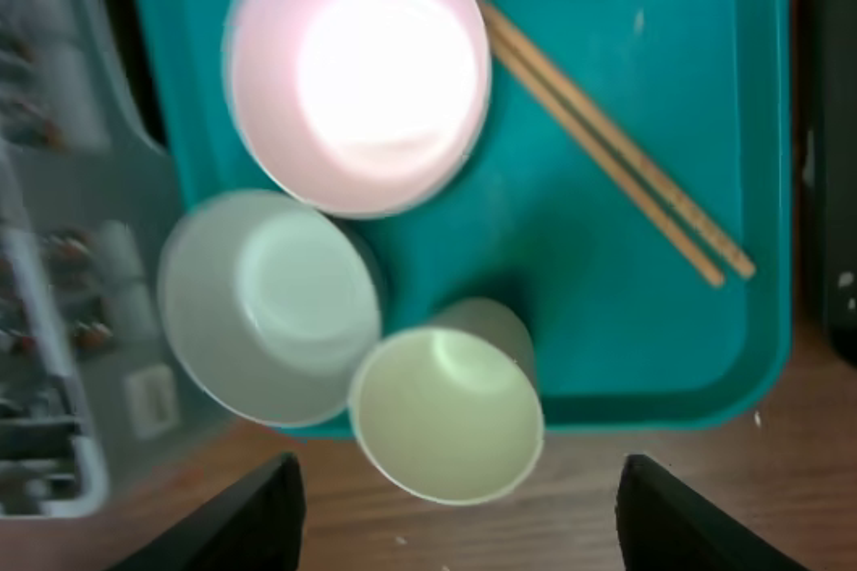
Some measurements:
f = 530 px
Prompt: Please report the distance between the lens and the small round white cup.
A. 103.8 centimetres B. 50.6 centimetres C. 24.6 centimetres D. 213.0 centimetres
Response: C. 24.6 centimetres

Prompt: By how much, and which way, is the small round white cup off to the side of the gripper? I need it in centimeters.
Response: 0.5 centimetres to the left

